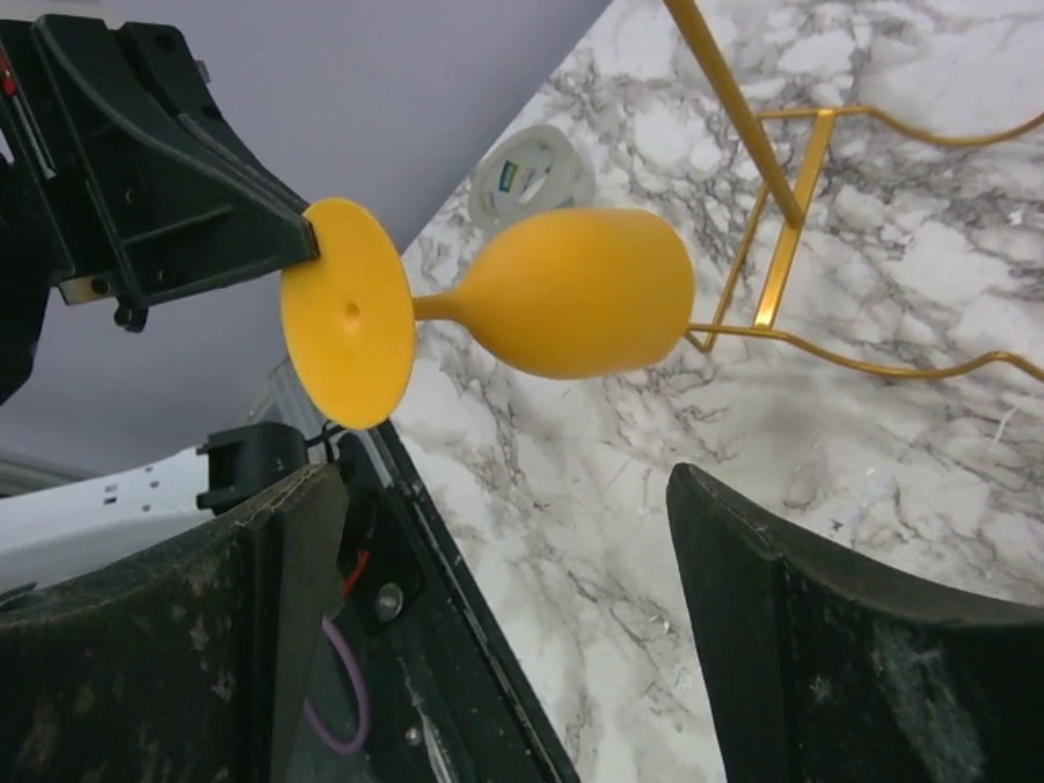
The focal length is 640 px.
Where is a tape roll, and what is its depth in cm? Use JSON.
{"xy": [539, 188], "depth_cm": 58.8}
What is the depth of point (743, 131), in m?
0.298
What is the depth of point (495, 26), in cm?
65.5
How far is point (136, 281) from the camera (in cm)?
23.5
